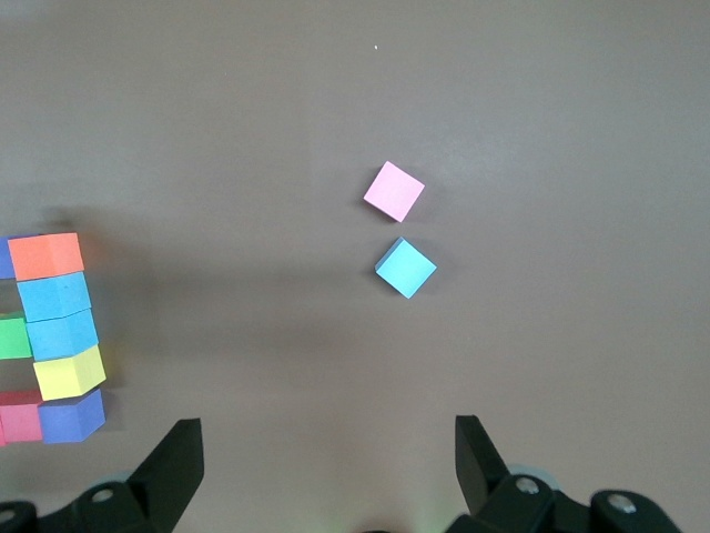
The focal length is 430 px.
1. If this photo were flipped upside down, would the yellow block at pixel [70, 376] appear below the pink block at pixel [393, 193]? Return JSON.
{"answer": "no"}
2. In the camera image, which way does the gripper travel when it goes straight from the pink block at pixel [393, 193] over to the orange block at pixel [46, 255]: left or right? Return JSON.
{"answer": "left"}
3. To start with the leftmost of the two items in the image, which should the arm pick up, the pink block at pixel [393, 193] or the light blue block at pixel [58, 297]? Return JSON.
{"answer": "the light blue block"}
